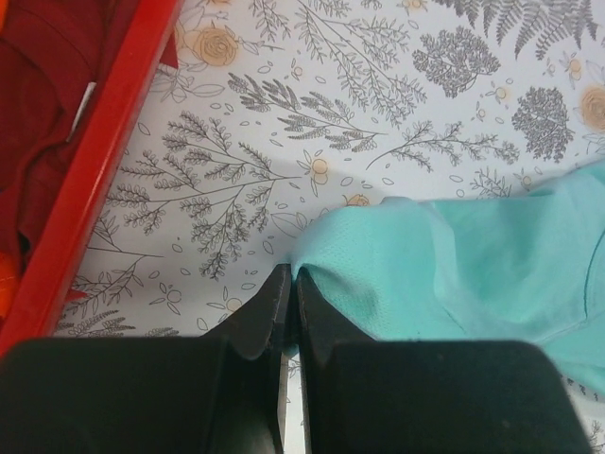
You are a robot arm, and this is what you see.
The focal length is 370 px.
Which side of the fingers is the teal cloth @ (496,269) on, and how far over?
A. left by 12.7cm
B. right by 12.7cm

B

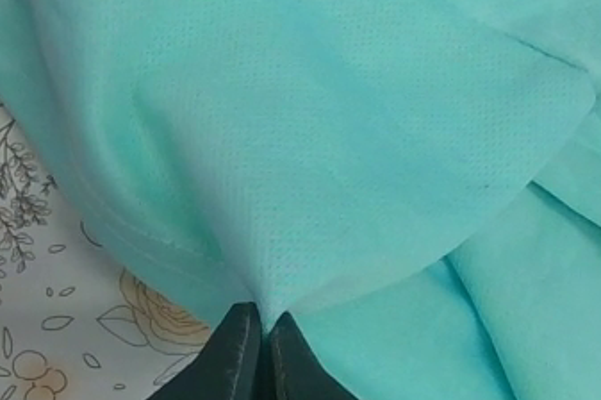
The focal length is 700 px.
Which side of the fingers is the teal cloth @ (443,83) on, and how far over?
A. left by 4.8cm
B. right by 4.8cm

B

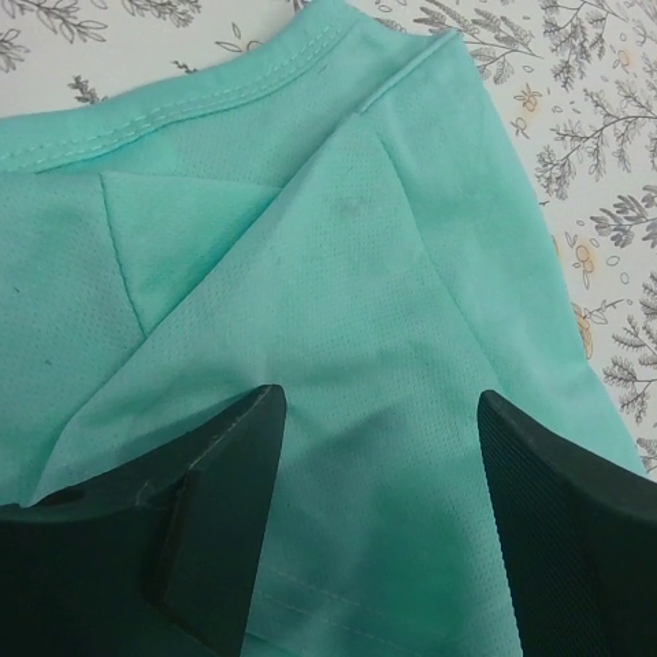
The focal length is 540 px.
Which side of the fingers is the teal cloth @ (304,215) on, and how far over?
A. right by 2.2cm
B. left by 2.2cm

B

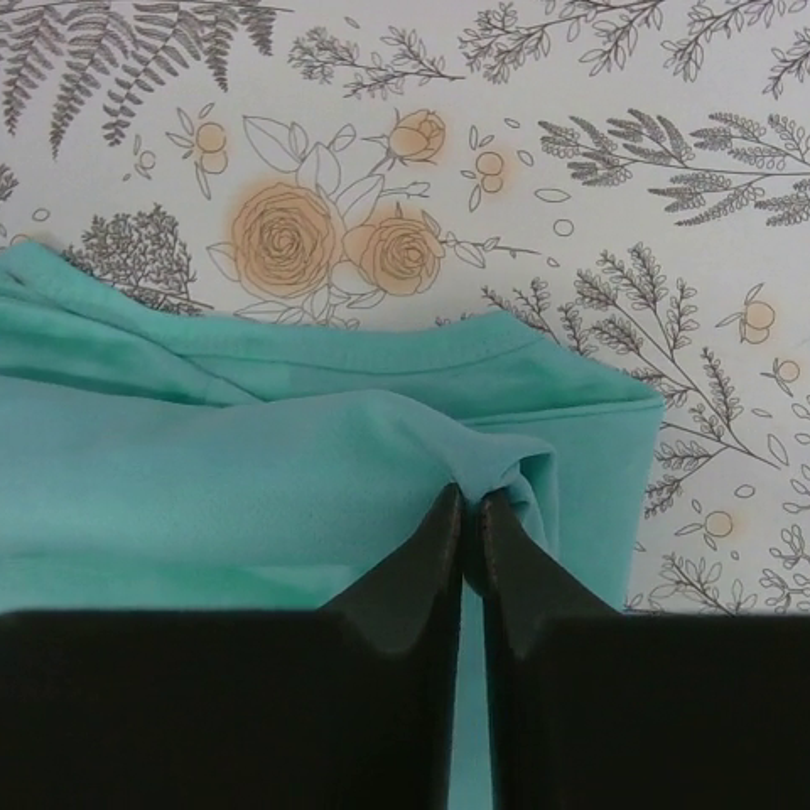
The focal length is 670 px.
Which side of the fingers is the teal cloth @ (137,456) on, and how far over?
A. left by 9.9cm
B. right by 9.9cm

A

